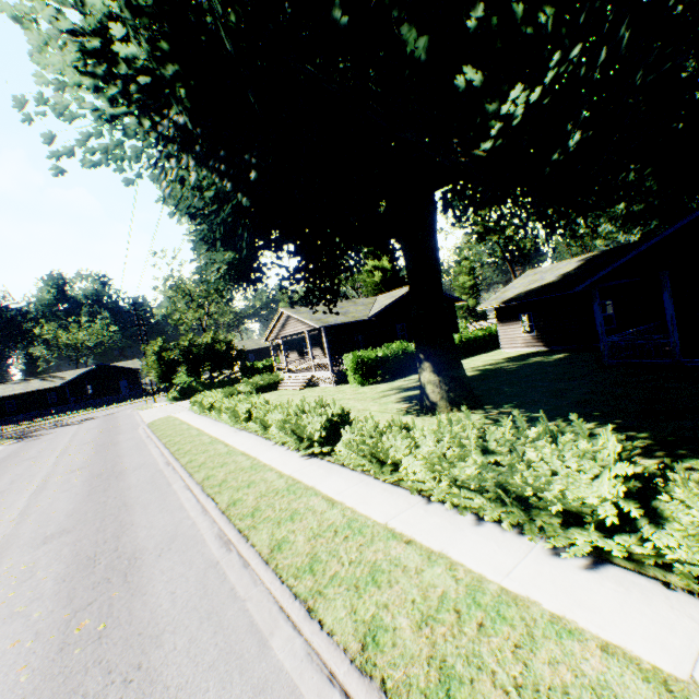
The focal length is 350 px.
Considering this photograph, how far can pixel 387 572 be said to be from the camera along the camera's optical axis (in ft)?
16.3

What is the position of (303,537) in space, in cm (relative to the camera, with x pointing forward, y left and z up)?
(628, 83, -339)

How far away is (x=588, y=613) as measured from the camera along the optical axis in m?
3.76

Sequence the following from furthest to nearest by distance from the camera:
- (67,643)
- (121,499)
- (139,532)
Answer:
(121,499), (139,532), (67,643)

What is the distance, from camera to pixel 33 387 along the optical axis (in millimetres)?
56188

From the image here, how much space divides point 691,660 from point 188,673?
5.14m

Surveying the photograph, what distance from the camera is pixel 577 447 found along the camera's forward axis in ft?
17.5

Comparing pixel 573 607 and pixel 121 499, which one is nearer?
pixel 573 607

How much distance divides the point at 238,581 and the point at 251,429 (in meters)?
10.1

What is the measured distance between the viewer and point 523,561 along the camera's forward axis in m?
4.68

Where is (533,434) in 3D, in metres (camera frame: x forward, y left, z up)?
(6.10, -3.21, -1.48)

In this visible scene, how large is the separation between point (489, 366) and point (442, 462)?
53.2 ft

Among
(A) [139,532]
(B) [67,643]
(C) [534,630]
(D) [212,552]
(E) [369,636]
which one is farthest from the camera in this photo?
(A) [139,532]

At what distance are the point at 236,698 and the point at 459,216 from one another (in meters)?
17.0

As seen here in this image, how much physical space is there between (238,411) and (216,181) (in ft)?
37.4

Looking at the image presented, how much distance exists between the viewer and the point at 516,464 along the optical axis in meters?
5.41

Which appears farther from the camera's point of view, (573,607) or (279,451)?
(279,451)

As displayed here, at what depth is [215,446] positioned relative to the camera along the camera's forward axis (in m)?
14.3

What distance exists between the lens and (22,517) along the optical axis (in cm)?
1057

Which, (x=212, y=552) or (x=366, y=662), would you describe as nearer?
(x=366, y=662)

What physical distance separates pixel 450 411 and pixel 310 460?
552 cm

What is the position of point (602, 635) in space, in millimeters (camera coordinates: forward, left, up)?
(3496, -2529, -2857)

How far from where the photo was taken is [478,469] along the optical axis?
236 inches
